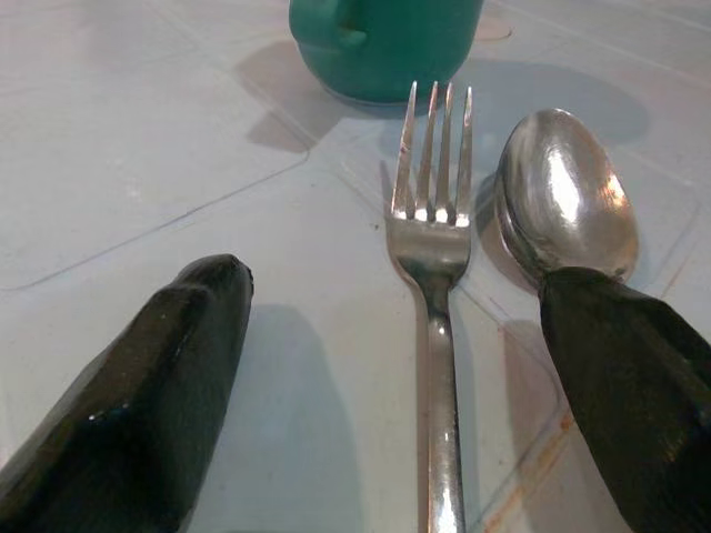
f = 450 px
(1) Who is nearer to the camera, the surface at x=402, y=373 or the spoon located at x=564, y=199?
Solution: the surface at x=402, y=373
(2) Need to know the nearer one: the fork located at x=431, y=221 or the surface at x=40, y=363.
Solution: the surface at x=40, y=363
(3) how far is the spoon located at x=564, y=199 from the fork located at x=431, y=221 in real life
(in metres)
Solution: 0.036 m
